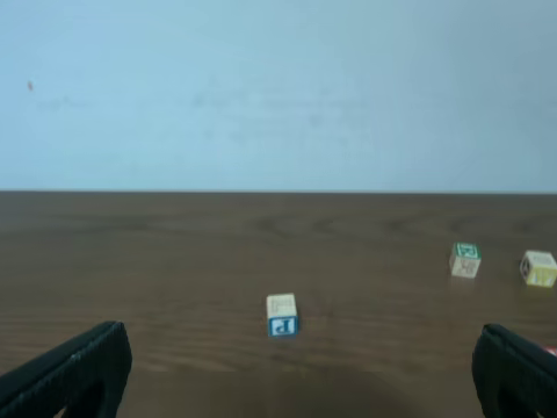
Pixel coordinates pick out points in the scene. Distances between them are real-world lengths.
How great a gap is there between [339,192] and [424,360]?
1.196 ft

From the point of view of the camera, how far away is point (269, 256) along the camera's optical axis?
51.2cm

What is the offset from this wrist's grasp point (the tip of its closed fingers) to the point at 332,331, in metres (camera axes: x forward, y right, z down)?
(0.305, 0.054, 0.097)

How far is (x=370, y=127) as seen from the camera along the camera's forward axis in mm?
620

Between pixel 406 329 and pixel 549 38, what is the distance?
491mm

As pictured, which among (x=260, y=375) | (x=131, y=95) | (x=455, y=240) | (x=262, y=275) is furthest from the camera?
(x=131, y=95)

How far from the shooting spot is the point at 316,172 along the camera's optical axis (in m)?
0.67

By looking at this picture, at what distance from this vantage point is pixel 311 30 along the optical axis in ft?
1.83

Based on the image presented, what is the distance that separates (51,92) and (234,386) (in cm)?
54.8

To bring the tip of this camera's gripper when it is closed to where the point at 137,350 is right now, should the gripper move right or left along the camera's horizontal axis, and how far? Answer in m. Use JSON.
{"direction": "left", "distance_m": 0.147}

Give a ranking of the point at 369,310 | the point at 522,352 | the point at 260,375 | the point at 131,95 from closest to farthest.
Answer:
1. the point at 522,352
2. the point at 260,375
3. the point at 369,310
4. the point at 131,95

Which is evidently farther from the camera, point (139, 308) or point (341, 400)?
point (139, 308)

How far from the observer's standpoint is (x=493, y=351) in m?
0.08

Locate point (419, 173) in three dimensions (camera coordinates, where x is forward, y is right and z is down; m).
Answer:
(0.656, 0.251, -0.063)

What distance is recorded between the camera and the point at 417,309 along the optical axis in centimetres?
42.2

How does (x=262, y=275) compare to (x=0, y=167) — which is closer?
(x=262, y=275)

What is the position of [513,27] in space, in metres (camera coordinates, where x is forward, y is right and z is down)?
(0.536, 0.349, -0.270)

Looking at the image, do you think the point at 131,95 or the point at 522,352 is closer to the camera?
the point at 522,352

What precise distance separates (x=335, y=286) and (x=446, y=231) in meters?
0.21

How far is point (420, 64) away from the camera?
569mm

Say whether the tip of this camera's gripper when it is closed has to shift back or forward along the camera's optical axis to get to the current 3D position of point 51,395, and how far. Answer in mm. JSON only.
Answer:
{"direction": "back", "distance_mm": 25}

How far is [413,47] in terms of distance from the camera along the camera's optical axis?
0.56m

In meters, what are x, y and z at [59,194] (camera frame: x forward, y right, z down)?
(0.672, -0.379, -0.025)

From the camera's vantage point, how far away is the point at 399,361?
0.36 m

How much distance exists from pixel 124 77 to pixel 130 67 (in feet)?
0.06

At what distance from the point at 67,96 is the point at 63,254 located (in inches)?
10.46

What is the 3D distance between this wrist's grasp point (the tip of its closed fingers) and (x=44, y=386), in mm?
53
